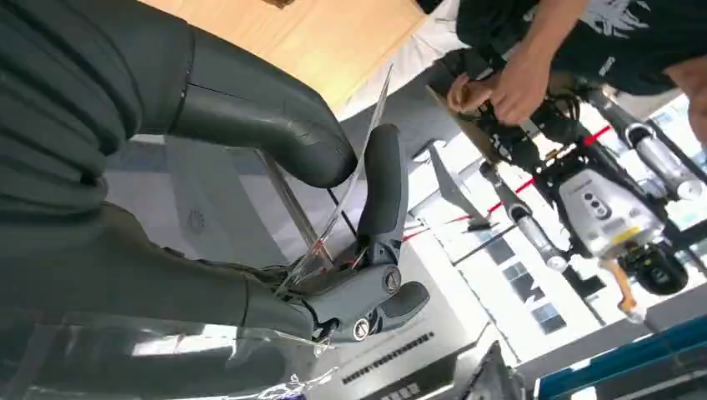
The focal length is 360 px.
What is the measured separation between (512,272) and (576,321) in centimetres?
105.7

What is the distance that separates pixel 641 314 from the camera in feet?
4.706

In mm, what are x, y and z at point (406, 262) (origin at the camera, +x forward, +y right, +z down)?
(5354, 774, 884)

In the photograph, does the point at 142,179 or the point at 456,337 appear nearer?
the point at 142,179

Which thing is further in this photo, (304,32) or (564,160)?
(564,160)

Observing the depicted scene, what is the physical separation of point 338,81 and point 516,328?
594.3 centimetres

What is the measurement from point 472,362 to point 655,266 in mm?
3923

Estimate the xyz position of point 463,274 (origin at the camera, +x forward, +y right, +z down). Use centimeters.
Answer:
(594.5, 181.1, 119.1)

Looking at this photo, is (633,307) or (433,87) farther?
(433,87)

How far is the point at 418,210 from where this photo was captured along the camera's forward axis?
20.097ft

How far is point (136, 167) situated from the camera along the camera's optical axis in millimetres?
1627

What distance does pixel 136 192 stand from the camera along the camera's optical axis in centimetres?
177.4

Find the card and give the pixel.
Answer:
[337,212]

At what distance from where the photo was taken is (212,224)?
1215 mm

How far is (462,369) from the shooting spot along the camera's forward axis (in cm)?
500.6

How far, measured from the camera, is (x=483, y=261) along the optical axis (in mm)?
5794

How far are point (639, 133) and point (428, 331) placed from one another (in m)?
4.355

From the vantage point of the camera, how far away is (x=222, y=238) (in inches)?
47.15
